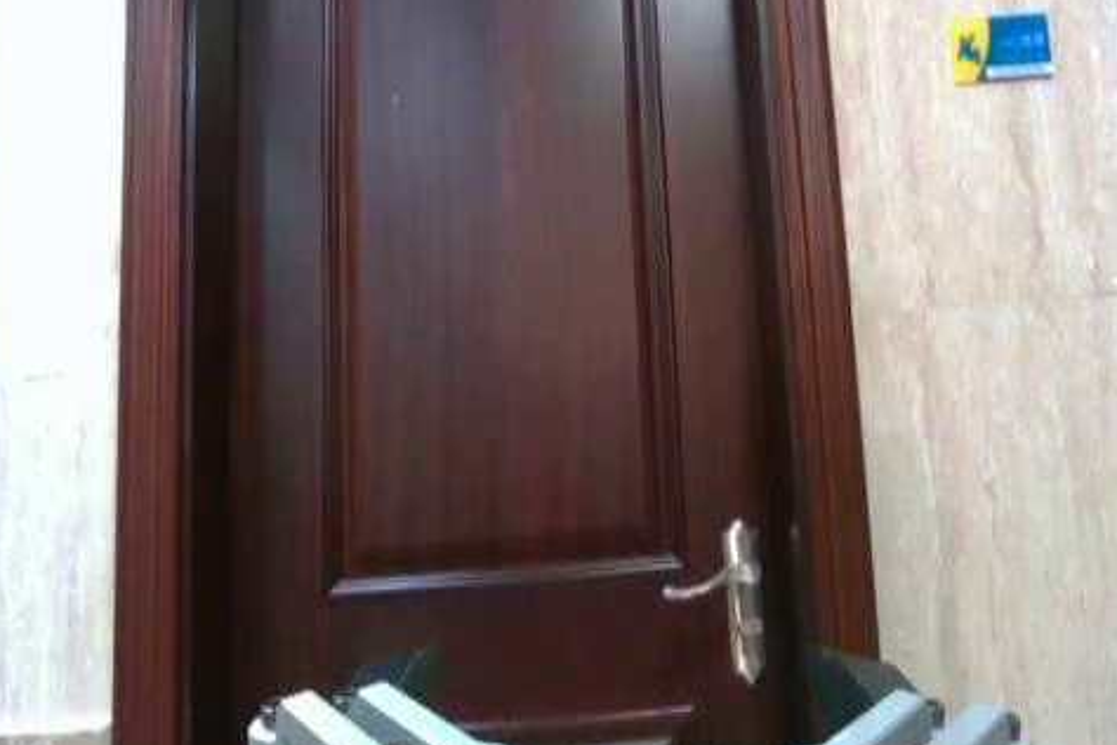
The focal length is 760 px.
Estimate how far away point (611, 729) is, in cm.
92.3
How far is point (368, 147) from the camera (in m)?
1.00
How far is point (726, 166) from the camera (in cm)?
100.2
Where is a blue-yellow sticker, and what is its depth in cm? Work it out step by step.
Location: (993, 48)
Edges: (950, 51), (1051, 45)
Size in pixels = sqrt((1051 - 950)^2 + (51 - 45)^2) = 101 px
Physical size ≈ 12.4 cm
Distance from the camera = focal length * physical size / size in pixels = 760 * 12.4 / 101 = 93.3 cm
